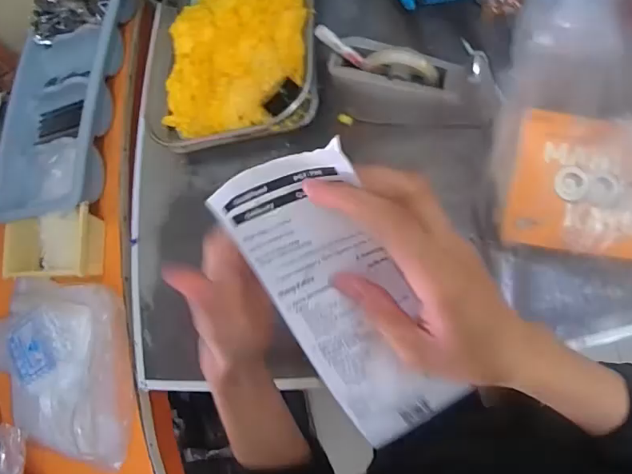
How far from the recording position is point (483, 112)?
576 millimetres

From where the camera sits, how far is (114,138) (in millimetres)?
842

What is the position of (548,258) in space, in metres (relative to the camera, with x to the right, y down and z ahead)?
(0.273, 0.031, 0.541)

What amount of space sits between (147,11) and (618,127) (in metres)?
0.898

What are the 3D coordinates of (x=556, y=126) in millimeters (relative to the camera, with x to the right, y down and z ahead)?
(288, -130, 535)

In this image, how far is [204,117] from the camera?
0.694m

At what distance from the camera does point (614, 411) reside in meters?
0.275

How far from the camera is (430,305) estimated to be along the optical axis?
0.243m

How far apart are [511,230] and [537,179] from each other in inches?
2.73

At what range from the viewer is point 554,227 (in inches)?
20.10

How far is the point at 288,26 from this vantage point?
67.6 cm

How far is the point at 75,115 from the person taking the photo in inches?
30.17

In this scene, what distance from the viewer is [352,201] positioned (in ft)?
0.798

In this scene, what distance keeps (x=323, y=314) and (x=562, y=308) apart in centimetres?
38.5

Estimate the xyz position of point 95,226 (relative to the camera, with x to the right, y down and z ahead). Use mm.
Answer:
(-359, -1, 740)
